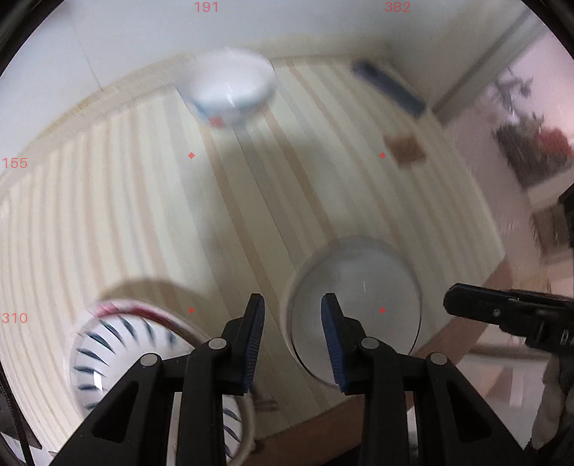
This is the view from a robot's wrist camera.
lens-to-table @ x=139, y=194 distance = 22 cm
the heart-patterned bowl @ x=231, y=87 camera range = 24 cm
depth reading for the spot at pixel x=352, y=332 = 8 cm
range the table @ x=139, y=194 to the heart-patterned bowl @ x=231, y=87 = 17 cm
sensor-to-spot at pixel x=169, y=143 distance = 24 cm
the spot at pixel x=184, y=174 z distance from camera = 24 cm
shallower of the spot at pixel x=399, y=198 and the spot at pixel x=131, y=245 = the spot at pixel x=131, y=245
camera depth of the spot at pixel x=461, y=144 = 40 cm
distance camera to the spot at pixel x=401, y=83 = 35 cm
